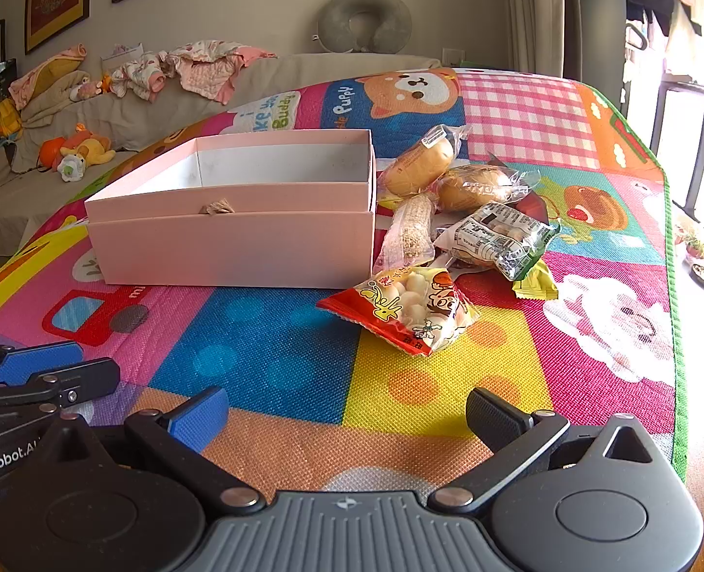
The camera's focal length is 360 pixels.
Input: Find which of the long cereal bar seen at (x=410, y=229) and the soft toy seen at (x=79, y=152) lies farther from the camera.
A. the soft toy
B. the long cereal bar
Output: A
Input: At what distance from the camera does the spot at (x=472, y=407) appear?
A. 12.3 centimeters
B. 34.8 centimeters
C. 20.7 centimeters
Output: A
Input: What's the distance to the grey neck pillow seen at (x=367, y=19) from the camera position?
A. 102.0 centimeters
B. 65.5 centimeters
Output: A
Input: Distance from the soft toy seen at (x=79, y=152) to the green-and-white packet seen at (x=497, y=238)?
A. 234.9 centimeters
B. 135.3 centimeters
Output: B
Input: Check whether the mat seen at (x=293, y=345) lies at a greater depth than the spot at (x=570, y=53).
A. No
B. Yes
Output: A
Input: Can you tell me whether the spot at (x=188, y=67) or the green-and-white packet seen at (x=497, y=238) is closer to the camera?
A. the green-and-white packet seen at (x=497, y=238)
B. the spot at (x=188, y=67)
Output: A
